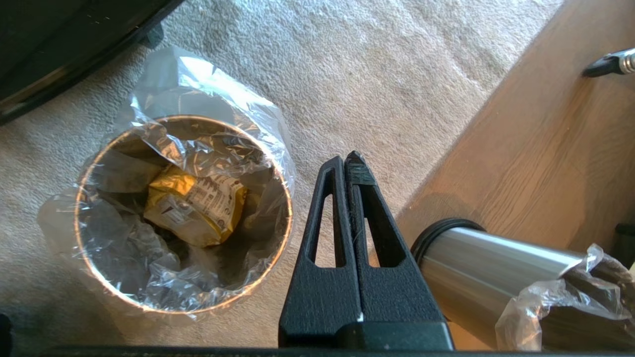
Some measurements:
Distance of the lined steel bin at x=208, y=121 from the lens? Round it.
Its depth is about 0.31 meters.

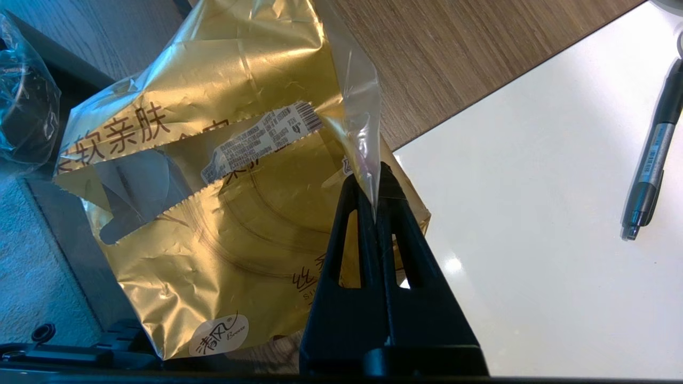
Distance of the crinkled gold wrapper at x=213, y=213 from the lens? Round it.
Its depth is about 0.14 meters.

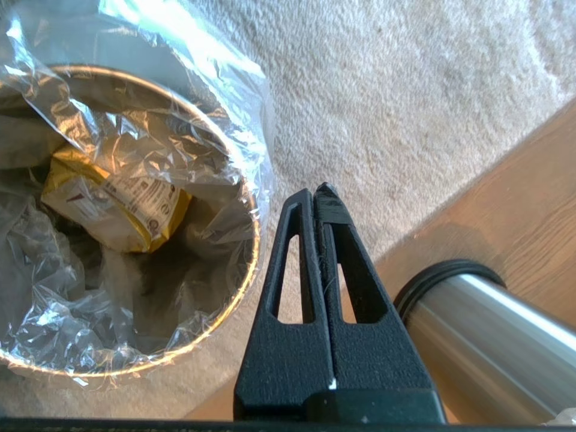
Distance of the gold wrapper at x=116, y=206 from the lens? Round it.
Its depth is about 0.35 meters.

